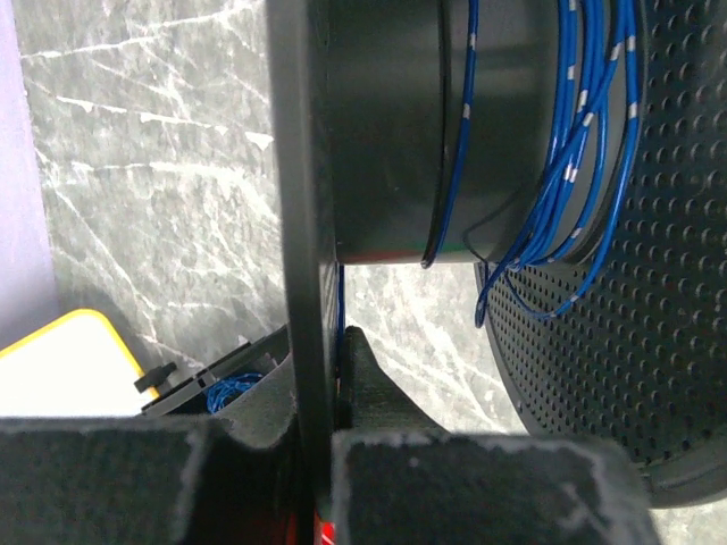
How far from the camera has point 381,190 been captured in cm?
10.7

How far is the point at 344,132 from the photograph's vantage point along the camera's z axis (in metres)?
0.101

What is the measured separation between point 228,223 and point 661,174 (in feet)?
1.143

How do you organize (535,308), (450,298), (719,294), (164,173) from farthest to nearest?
(164,173)
(450,298)
(535,308)
(719,294)

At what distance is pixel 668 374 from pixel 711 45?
2.41 inches

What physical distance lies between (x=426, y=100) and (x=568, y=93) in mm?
28

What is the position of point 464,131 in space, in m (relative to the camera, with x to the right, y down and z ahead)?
(0.020, -0.029, 0.100)

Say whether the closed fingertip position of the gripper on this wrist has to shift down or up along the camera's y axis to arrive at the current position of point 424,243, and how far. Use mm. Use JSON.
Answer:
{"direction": "up", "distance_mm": 25}

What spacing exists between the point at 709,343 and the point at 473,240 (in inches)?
2.02

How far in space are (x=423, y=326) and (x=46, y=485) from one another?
0.323 meters

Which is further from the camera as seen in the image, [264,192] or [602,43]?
[264,192]

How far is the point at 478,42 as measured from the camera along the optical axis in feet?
0.324

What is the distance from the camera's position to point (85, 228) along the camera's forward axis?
0.493 m

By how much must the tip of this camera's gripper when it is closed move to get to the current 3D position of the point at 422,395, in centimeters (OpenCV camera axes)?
(5.1, 7.4, 21.7)

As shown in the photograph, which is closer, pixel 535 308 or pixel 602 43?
pixel 602 43

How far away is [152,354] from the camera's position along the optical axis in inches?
19.88

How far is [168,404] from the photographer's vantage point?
1.262ft

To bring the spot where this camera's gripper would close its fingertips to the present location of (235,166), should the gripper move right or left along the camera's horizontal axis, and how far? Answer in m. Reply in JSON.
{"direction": "left", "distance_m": 0.092}

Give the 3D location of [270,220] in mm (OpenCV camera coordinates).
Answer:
(-72, -40, 381)

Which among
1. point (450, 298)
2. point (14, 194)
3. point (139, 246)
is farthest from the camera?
point (14, 194)

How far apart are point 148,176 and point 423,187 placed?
0.385 m

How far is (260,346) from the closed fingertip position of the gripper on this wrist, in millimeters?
223

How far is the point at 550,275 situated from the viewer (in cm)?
14.5

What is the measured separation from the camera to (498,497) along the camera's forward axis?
31 millimetres

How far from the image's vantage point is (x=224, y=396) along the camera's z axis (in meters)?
0.428

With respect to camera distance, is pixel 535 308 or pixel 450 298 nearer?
pixel 535 308

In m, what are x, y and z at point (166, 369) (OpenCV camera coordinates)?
(-0.197, 0.097, 0.486)
